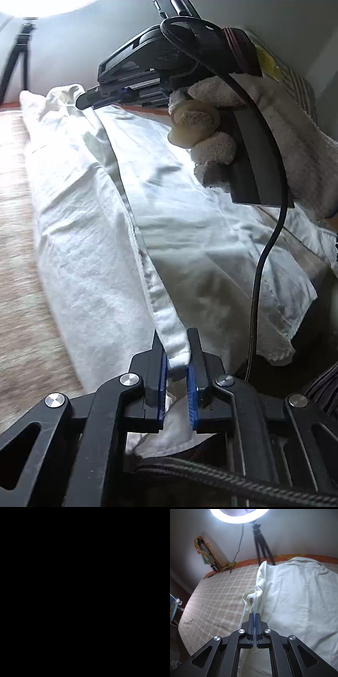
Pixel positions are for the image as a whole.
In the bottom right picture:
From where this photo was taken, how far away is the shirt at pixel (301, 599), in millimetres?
roughly 193 millimetres

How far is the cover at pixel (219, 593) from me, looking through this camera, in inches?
roughly 14.5 inches

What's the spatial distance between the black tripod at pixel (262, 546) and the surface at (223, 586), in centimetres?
roughly 27.3 centimetres

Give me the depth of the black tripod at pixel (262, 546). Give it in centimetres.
roughly 31.1 centimetres

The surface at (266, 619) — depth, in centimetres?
roughly 20.1 centimetres

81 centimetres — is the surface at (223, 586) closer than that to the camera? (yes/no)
yes

